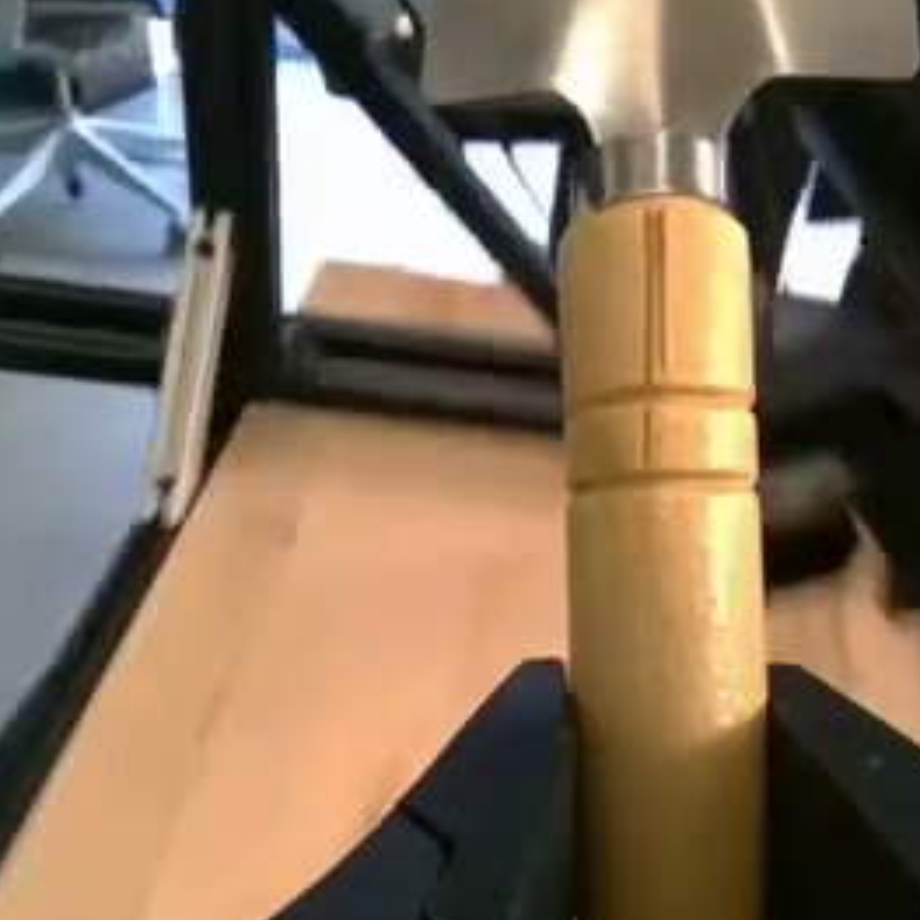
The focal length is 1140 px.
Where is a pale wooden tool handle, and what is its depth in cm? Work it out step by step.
Pixel: (662, 435)
Opposite edges: (570, 670), (763, 664)
Size in the image = √((763 − 570)² + (670 − 664)²) = 193 px
True size ≈ 1.6 cm
Depth = focal length × true size / size in the image = 1140 × 1.6 / 193 = 9.5 cm
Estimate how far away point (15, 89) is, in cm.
297.8
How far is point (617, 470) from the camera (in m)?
0.093
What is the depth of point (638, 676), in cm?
9.0
